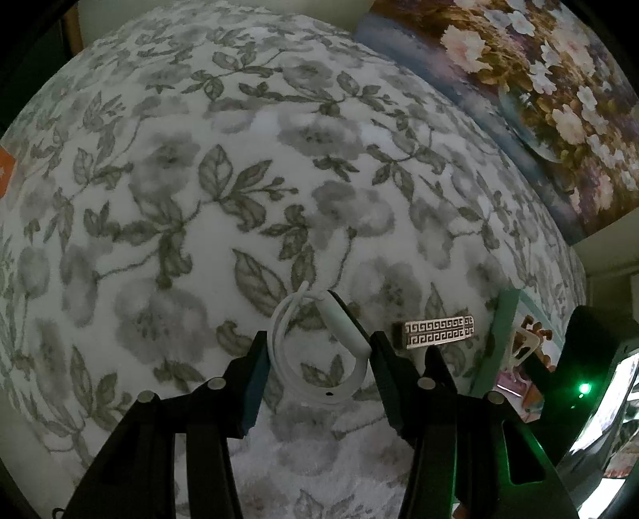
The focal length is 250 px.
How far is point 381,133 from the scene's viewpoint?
0.674 ft

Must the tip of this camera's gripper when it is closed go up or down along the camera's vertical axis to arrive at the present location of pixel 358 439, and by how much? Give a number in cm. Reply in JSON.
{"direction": "down", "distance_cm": 8.9}

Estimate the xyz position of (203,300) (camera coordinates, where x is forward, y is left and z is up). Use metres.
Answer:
(0.144, 0.073, -0.017)

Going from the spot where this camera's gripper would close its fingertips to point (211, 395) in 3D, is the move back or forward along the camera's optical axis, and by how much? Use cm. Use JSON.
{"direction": "back", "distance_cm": 6.0}

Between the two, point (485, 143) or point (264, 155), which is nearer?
point (264, 155)

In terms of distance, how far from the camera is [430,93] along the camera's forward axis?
258 millimetres

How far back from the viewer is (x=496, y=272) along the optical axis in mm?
217

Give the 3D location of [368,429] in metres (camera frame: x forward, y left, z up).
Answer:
(0.155, -0.037, -0.117)

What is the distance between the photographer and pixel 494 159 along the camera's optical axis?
26.6 cm

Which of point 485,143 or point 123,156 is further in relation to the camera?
point 485,143

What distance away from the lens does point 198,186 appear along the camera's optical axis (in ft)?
0.51

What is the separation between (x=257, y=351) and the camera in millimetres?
100

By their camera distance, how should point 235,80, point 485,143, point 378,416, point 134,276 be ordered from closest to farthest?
point 134,276 → point 378,416 → point 235,80 → point 485,143

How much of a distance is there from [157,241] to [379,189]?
0.18 metres

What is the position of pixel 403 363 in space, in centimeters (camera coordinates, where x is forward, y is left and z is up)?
(8.9, -3.4, -3.6)

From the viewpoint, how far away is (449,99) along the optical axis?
27.1 cm

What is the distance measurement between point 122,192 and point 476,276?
1.060ft

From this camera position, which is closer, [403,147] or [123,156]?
[123,156]

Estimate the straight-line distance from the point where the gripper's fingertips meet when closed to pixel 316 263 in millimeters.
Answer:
56

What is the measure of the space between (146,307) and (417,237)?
0.21 meters

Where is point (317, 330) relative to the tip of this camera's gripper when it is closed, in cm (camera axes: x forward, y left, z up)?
(2.9, 0.0, -0.3)

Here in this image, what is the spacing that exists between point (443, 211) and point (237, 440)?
0.835 ft

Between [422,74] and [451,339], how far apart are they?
1.228 feet

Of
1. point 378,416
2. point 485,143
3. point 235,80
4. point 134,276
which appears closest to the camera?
point 134,276

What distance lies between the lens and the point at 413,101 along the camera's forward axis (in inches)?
9.41

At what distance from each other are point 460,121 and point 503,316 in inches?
10.74

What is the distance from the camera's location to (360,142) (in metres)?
0.20
